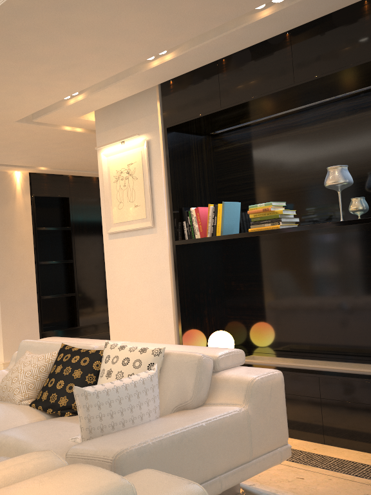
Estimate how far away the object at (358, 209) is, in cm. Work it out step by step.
Edge pixels: (358, 197), (358, 219)
Real size ≈ 14.4 cm
Size in the image = 219 − 197 = 22 px
Focal length ≈ 570 px
Depth = focal length × real size ÷ size in the image = 570 × 14.4 ÷ 22 = 373.1 cm
